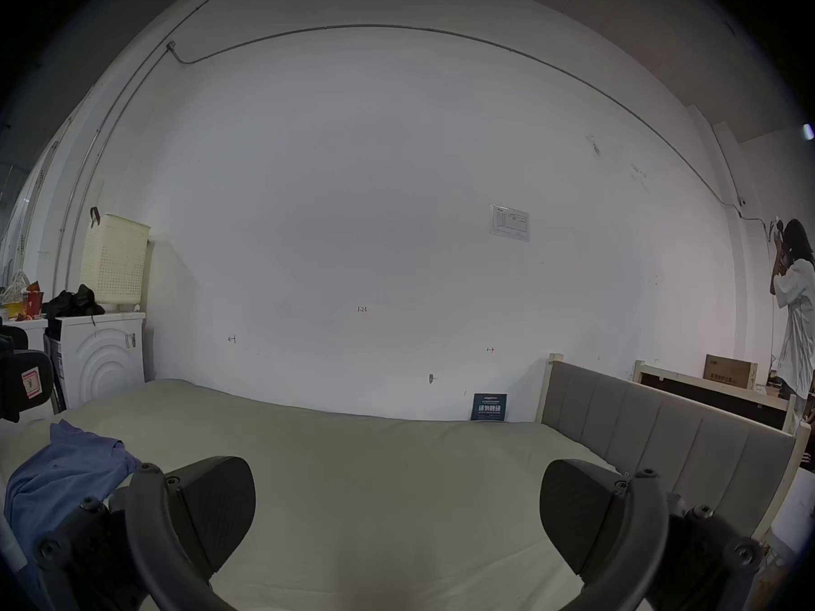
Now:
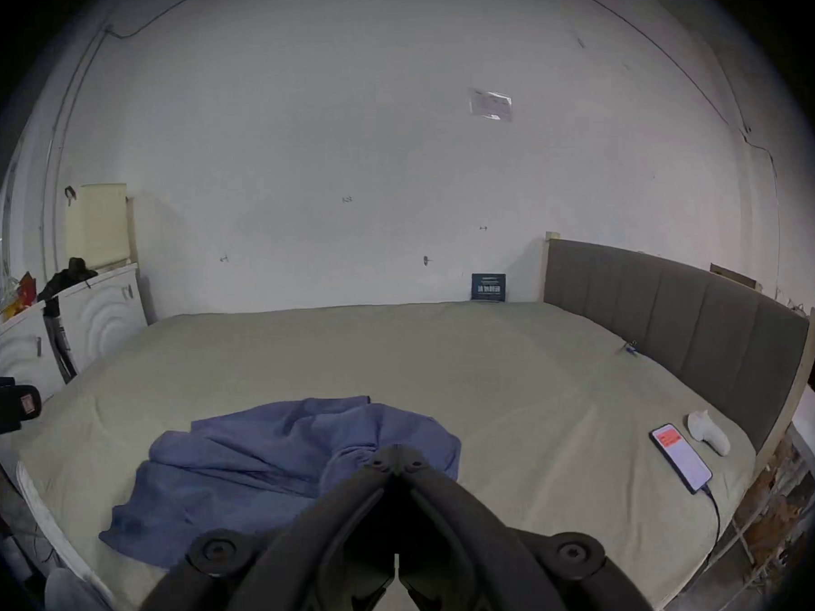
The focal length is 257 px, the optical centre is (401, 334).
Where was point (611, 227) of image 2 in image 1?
[612, 340]
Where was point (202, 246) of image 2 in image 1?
[212, 319]
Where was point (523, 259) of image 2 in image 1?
[525, 380]
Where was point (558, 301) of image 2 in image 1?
[556, 424]
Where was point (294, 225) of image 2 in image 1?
[306, 324]
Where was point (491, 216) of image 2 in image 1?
[498, 338]
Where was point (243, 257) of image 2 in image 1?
[251, 343]
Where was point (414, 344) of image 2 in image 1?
[415, 477]
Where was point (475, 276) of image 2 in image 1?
[477, 395]
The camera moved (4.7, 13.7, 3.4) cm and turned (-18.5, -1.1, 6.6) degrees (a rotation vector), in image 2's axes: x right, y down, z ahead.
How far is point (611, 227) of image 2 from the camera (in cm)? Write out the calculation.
Match in image 1: (612, 340)
Lens distortion: too large to triangulate
Estimated depth: about 109.0 cm
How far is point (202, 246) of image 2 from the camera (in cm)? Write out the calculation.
Match in image 1: (212, 319)
Lens distortion: too large to triangulate
Estimated depth: about 98.7 cm
